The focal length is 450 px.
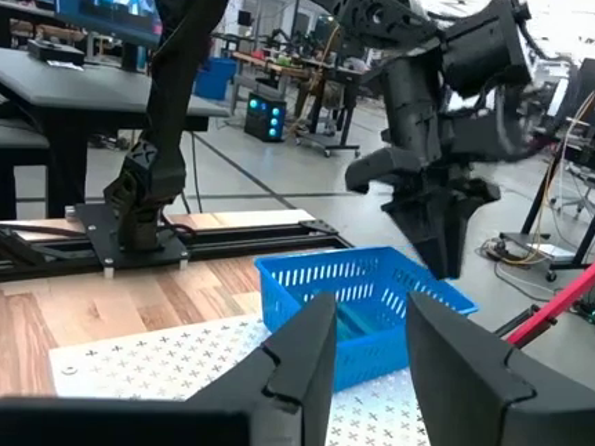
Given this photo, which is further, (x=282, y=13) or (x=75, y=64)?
(x=282, y=13)

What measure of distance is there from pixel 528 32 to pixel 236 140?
4.831 m

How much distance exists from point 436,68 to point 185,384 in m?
0.339

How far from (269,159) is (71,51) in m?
3.365

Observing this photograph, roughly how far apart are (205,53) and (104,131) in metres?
0.518

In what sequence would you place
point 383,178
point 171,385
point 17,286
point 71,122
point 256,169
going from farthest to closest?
point 256,169, point 71,122, point 17,286, point 383,178, point 171,385

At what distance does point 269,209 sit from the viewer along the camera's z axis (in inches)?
133.86

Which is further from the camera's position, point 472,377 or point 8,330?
point 8,330

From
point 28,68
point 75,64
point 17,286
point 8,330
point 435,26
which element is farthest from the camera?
point 75,64

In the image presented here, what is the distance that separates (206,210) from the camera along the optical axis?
3155mm

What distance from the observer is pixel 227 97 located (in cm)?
596.0

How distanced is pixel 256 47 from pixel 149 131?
545.0 centimetres

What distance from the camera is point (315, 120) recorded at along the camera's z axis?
547.5cm

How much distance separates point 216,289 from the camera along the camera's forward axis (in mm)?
661

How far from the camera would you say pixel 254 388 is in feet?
0.204

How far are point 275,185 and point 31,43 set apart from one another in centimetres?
269.7

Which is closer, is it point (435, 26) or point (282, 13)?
point (435, 26)

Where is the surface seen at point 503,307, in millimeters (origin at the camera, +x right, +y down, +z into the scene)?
(1243, 508, 2619)

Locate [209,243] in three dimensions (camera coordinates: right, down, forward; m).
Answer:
(-0.145, 0.035, 0.758)

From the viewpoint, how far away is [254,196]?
3.586 metres

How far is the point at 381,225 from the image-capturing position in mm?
3572

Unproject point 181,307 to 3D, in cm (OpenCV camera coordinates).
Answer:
(-15.3, 11.2, 60.7)

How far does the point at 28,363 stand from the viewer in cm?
46.8
